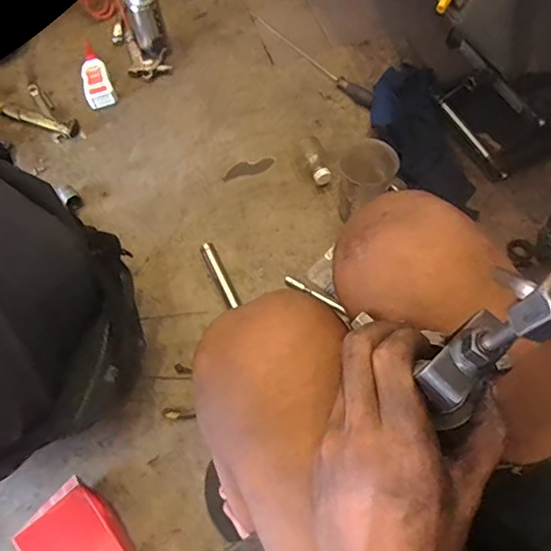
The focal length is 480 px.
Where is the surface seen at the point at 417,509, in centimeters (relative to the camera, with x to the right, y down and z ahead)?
(6.3, 10.4, 21.1)

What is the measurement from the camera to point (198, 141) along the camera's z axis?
97.3cm

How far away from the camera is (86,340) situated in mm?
562

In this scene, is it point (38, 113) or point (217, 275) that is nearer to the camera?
point (217, 275)

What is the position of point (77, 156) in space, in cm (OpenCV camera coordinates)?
(-39.7, -24.0, 95.6)

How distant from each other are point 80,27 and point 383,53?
727 millimetres

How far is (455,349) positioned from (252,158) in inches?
31.17

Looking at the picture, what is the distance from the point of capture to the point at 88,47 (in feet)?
3.575

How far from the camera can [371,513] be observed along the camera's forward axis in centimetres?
21.6

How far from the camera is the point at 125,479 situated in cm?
67.6

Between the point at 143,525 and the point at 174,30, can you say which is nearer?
the point at 143,525

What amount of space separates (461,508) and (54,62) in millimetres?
1219

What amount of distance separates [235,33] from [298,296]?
1022 mm

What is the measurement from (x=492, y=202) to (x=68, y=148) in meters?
0.832

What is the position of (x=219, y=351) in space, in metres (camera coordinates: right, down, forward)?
(-0.035, 0.047, 0.293)

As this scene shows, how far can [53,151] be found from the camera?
3.147 feet

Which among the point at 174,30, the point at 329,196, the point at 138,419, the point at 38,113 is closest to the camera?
the point at 138,419

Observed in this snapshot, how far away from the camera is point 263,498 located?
11.40 inches

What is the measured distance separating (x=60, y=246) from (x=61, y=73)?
2.388ft

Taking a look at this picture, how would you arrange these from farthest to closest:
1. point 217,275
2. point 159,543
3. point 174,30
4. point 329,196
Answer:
point 174,30 > point 329,196 > point 217,275 > point 159,543

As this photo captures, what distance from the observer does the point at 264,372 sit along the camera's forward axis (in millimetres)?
275

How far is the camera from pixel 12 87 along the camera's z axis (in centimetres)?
106.4

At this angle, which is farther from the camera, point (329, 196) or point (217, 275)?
point (329, 196)
